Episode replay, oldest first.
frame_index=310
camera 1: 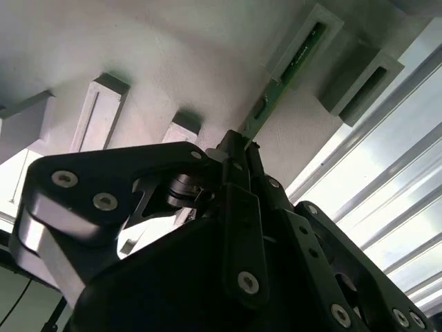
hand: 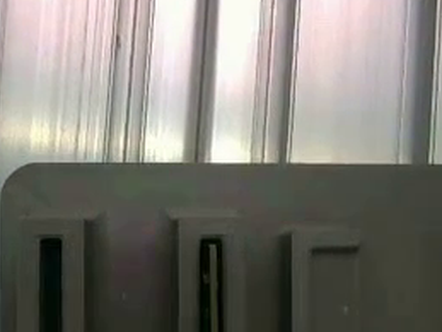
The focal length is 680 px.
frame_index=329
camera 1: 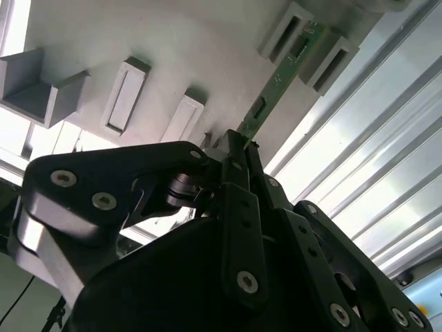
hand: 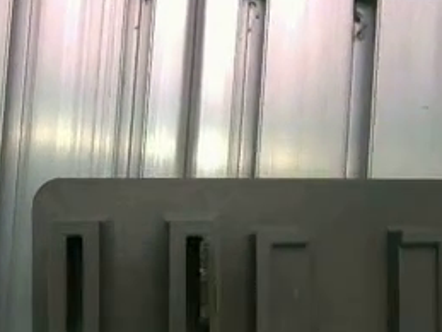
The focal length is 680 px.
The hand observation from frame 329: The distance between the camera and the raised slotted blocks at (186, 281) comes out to 21.1 cm.
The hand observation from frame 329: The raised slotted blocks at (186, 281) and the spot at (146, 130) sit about 5.6 cm from each other.
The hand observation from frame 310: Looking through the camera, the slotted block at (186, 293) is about 15.5 cm away.
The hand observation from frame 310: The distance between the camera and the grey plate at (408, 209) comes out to 17.9 cm.
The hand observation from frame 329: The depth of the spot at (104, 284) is 21.8 cm.
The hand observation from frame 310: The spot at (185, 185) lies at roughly 17.3 cm from the camera.
